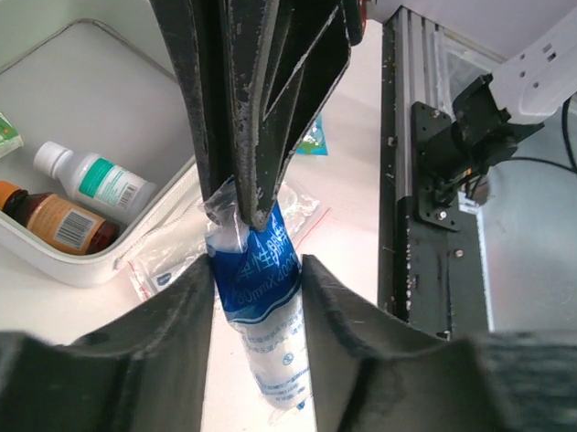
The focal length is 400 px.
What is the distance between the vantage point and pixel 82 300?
1.071 ft

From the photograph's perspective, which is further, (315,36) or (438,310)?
(438,310)

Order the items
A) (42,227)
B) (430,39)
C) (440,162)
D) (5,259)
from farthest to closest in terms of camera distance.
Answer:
1. (430,39)
2. (440,162)
3. (5,259)
4. (42,227)

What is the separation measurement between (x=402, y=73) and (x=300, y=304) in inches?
22.45

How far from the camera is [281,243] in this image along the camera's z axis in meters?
0.139

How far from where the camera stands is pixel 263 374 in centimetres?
15.6

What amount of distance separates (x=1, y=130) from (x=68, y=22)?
157 millimetres

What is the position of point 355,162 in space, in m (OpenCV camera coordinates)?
(0.085, -0.069, 0.516)

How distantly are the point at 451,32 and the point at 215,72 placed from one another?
0.735m

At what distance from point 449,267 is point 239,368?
0.972 ft

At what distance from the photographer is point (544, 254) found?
599 mm

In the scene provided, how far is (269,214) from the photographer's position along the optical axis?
13.4cm

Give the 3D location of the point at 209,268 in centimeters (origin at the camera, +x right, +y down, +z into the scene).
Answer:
(-2.7, 1.8, 13.4)

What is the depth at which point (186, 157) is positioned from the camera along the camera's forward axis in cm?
40.8

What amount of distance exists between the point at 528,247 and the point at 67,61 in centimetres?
64.2

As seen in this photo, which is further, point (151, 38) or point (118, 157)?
point (151, 38)

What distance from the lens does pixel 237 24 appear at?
4.18 inches

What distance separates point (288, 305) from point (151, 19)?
1.209 feet

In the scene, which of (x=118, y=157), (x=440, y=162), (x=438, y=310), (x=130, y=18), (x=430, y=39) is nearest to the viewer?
(x=118, y=157)

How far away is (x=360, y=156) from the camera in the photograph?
52.3 centimetres

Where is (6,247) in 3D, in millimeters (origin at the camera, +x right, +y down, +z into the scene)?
(-238, 27, 316)

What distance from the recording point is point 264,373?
0.156 metres

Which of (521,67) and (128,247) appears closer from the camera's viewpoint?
(128,247)
